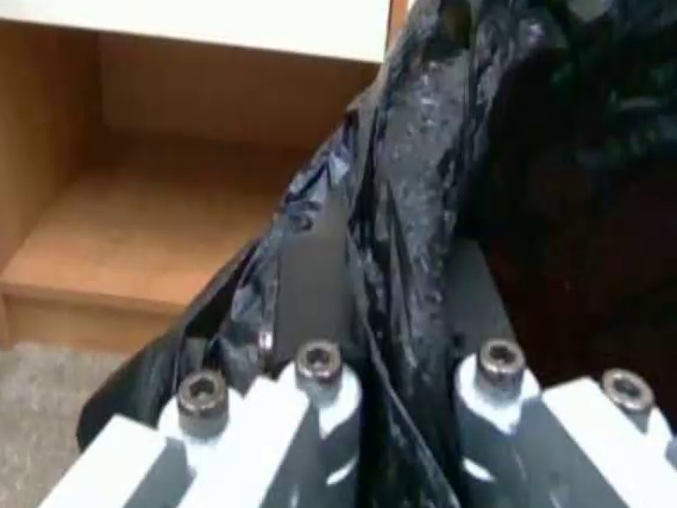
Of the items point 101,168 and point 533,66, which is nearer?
point 533,66

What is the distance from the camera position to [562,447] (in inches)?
3.18

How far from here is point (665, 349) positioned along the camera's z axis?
0.20 metres

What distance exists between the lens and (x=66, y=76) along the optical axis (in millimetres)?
689

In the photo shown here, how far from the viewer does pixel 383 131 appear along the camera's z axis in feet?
0.40

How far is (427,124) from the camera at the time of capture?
11.8 cm

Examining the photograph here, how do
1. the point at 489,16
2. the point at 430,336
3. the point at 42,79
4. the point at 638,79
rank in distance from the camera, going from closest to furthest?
the point at 430,336 < the point at 489,16 < the point at 638,79 < the point at 42,79

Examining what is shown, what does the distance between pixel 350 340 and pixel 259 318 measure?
3.3 centimetres

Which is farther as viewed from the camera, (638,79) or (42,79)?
(42,79)

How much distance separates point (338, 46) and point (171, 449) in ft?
1.39

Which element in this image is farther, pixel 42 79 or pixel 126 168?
pixel 126 168

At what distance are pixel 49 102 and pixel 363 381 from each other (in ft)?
2.18

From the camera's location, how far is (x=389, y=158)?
11.7cm

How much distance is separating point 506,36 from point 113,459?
109mm

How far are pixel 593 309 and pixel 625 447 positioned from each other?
13.3 cm

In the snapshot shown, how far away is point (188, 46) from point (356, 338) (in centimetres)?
75.1

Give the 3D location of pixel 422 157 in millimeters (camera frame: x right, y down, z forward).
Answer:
(17, -14, 115)

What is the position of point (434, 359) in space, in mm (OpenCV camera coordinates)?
(16, 13, 100)

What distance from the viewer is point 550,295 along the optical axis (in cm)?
19.7

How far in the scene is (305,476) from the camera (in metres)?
0.09

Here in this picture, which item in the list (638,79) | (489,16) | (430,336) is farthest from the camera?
(638,79)

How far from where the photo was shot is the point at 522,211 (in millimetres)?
180

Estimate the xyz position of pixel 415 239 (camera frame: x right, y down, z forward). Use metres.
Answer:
(0.014, -0.002, 0.108)
